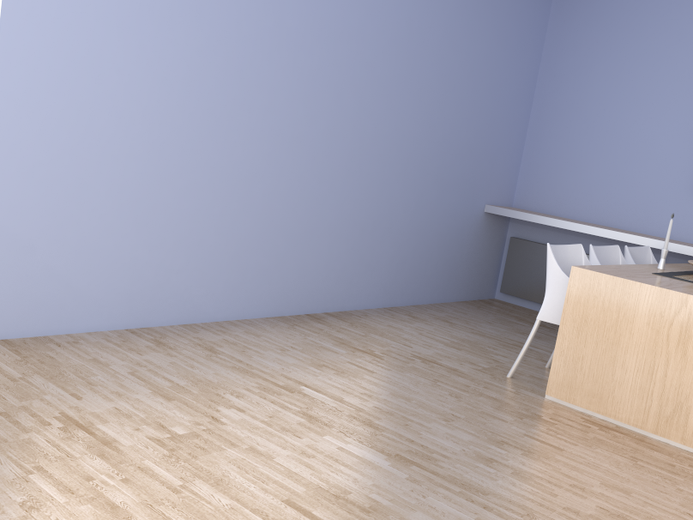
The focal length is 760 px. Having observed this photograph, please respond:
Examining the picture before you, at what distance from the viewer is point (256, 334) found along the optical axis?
14.2 feet

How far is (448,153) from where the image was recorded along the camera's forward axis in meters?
5.82

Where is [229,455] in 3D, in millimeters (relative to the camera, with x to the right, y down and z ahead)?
(-410, 685, 2695)

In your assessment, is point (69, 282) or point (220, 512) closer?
point (220, 512)

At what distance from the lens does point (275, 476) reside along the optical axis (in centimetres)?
258

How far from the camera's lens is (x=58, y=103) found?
3.49m

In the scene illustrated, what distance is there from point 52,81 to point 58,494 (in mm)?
1958

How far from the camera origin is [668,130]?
583cm

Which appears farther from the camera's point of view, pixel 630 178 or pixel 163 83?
pixel 630 178

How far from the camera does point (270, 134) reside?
14.6 feet

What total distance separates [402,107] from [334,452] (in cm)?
305

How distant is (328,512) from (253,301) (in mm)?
2378

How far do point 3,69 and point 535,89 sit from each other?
180 inches

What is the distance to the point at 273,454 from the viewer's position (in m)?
2.76

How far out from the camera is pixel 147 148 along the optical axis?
12.7 feet

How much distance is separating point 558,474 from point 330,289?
245 cm

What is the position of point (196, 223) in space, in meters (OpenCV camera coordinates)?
(-0.82, -0.20, 4.21)

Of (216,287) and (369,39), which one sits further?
(369,39)

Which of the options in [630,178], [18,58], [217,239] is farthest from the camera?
[630,178]

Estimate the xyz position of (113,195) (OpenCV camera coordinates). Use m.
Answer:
(-1.15, -0.32, 3.79)

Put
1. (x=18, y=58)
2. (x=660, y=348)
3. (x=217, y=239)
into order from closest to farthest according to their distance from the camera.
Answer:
(x=18, y=58), (x=660, y=348), (x=217, y=239)

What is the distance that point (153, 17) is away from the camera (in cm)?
374

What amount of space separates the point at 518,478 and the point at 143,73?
8.40 ft
